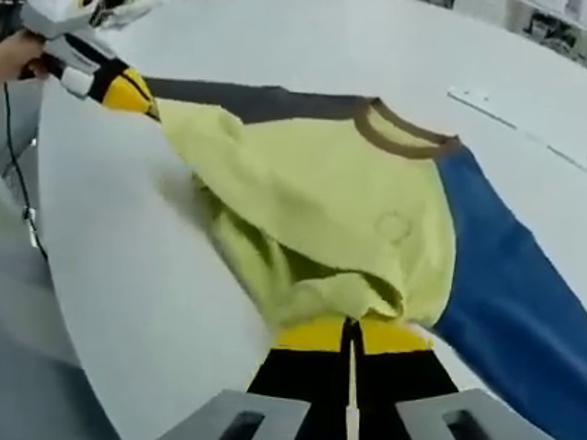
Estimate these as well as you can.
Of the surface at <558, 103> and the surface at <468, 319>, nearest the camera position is the surface at <468, 319>.
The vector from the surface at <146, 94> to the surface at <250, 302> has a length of 218 mm.
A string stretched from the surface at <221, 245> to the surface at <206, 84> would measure 327 mm.
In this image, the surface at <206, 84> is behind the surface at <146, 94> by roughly 200 mm.
